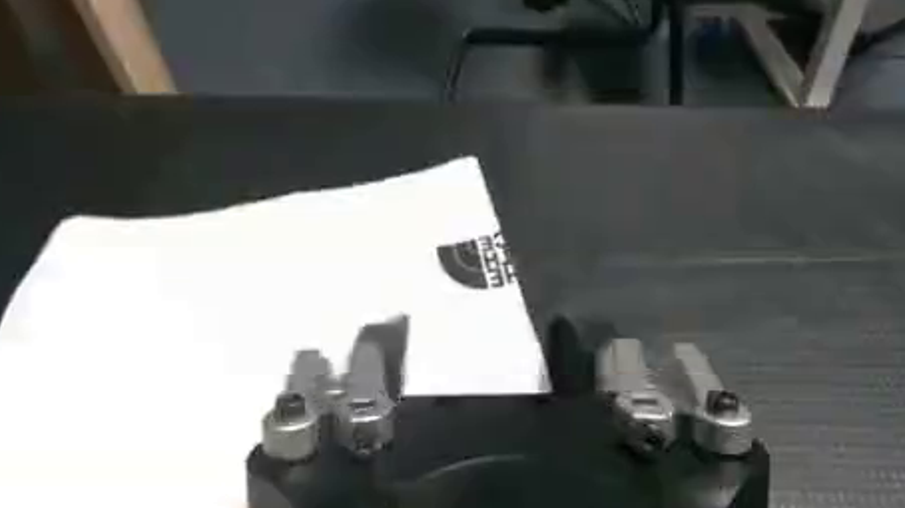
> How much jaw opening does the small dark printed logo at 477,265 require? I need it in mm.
Approximately 23 mm.
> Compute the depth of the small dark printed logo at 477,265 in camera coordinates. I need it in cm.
Approximately 23.5 cm.
